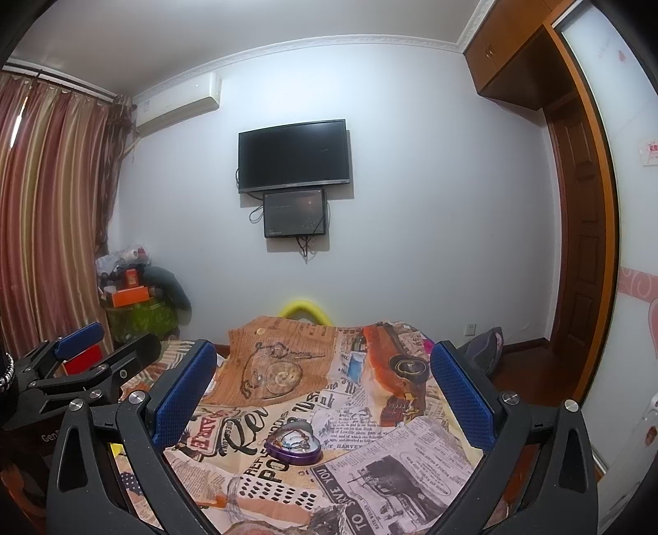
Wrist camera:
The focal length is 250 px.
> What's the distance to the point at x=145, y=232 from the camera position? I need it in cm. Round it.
173 cm
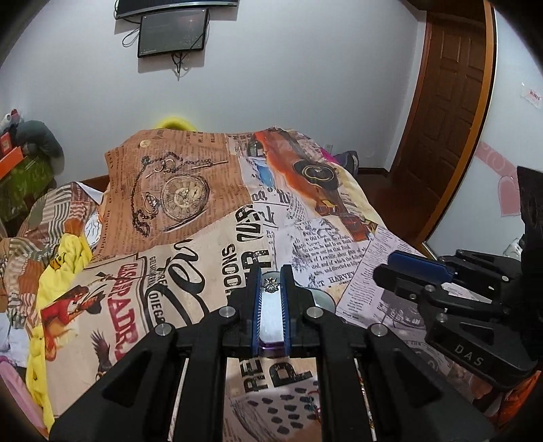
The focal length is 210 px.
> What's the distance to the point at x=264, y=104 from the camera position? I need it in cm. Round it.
125 cm
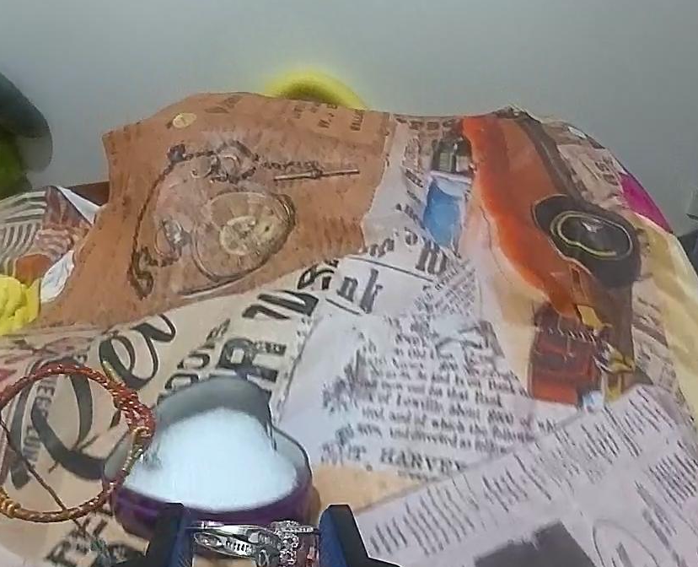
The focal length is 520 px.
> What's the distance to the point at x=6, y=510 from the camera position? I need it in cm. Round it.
24 cm
